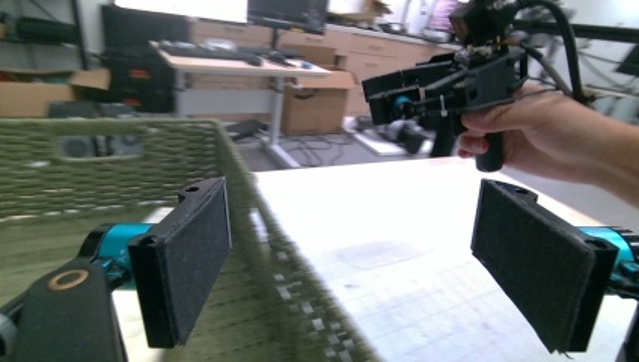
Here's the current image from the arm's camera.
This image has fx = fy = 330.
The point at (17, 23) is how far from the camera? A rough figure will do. About 85 inches from the camera.
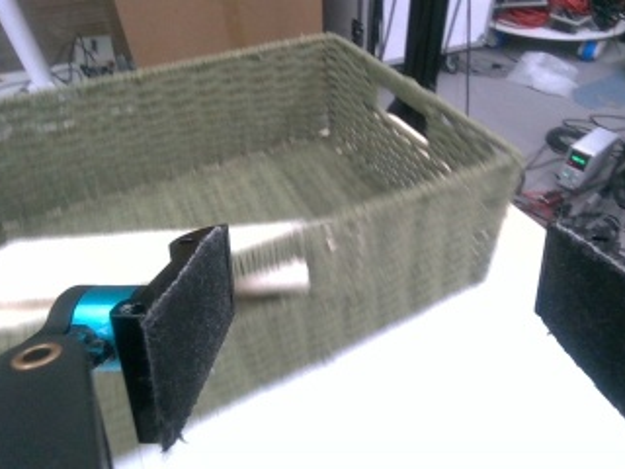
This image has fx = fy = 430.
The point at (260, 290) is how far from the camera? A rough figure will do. About 9 inches from the camera.
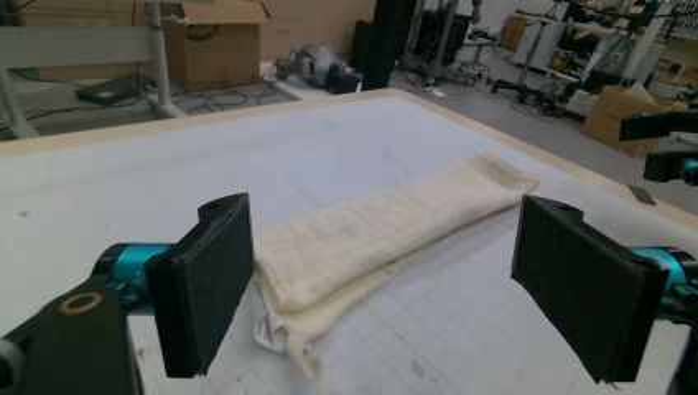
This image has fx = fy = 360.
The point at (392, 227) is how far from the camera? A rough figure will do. About 11 inches from the camera.
